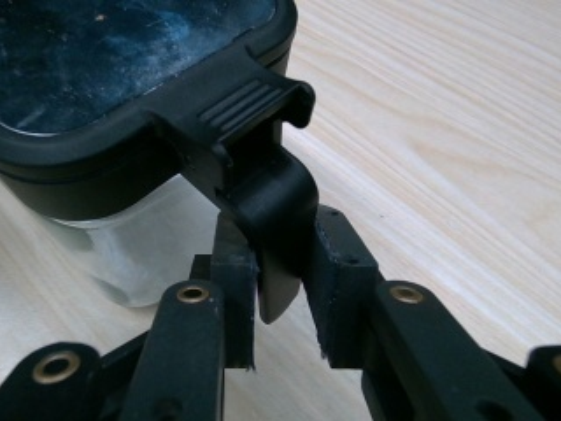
Question: Depth-wise, point (104, 142) or point (533, 57): which comes first?
Answer: Point (104, 142).

Question: Assess if point (139, 390) is at a larger distance from the camera than point (232, 93). Return a boolean.
Answer: False

Question: Camera distance of point (100, 316)? Round it.
Answer: 5 inches.

Question: How far does point (498, 118) lie from the point of view of this shot? Round it.
Answer: 8 inches.

Question: Please tell me the depth of point (95, 367) as seen from the camera. Round it.
Answer: 2 inches.

Question: Tell me the distance between point (104, 142) and point (533, 57). Round it.
Answer: 10 inches.

Question: I want to know how far point (95, 367) is from point (498, 118). Round it.
Answer: 9 inches.

